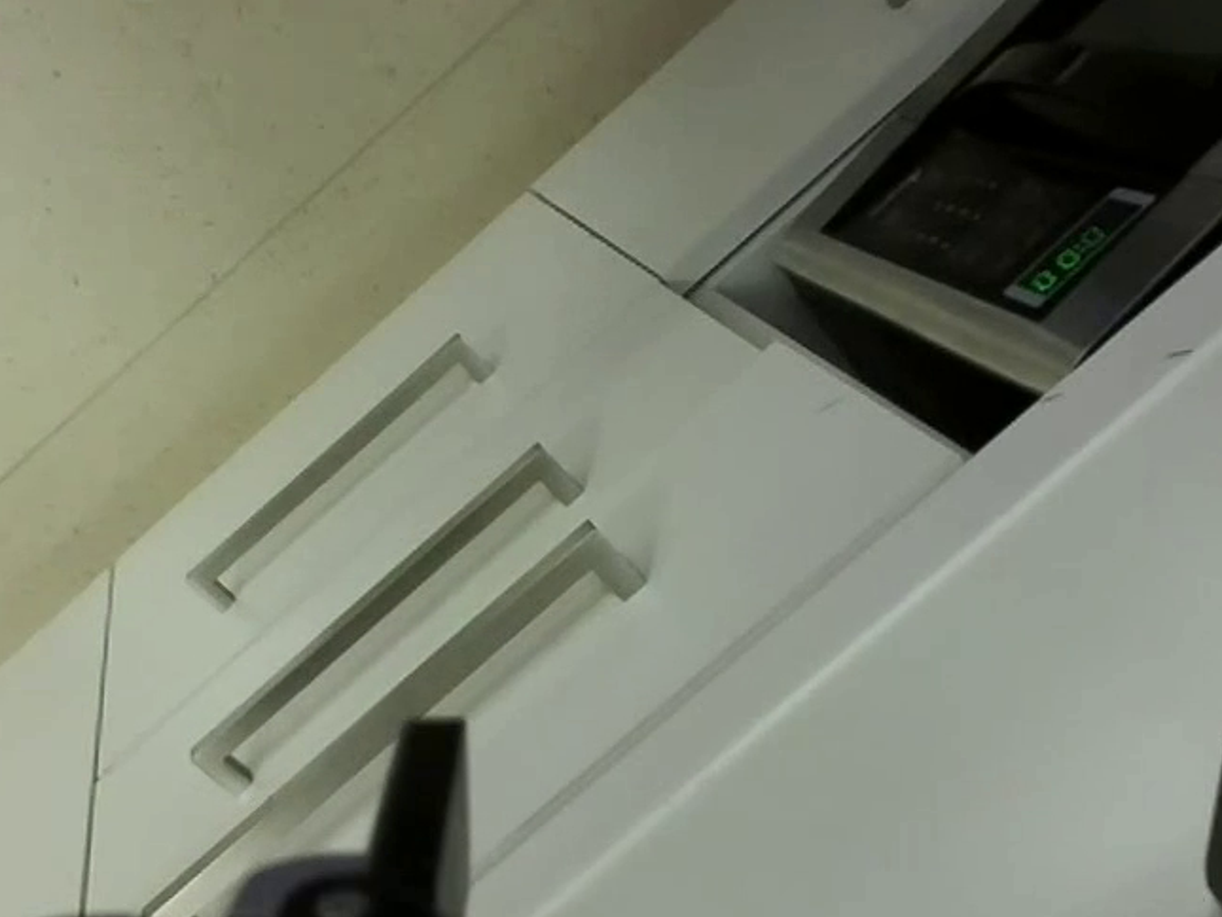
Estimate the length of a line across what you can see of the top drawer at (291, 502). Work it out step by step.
Actual size ≈ 45.7 cm
Opposite edges: (109, 658), (598, 240)
Size in pixels = √((598 − 109)² + (658 − 240)²) = 643 px
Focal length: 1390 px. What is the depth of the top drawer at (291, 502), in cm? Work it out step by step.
Distance from the camera = focal length × actual size ÷ size in pixels = 1390 × 45.7 ÷ 643 = 98.8 cm
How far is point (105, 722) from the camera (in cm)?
91.6
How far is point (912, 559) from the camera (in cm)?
44.6
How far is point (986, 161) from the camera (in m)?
0.684
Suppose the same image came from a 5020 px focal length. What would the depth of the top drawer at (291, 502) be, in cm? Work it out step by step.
Distance from the camera = focal length × actual size ÷ size in pixels = 5020 × 45.7 ÷ 643 = 356.8 cm
